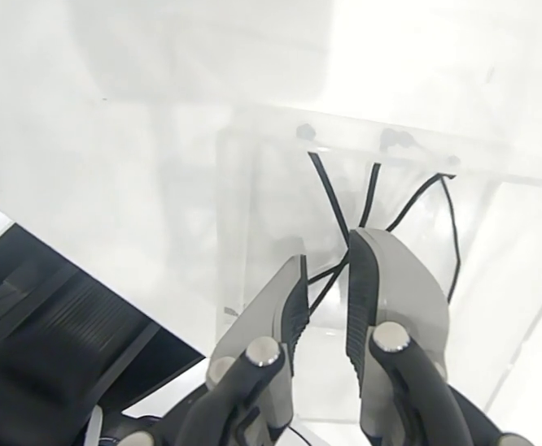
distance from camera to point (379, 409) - 0.08 metres
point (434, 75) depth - 0.11 metres
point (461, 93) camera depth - 0.11 metres
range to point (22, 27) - 0.12 metres
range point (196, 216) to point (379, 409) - 0.09 metres
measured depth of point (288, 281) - 0.11 metres
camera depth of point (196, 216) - 0.14 metres
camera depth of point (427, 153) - 0.12 metres
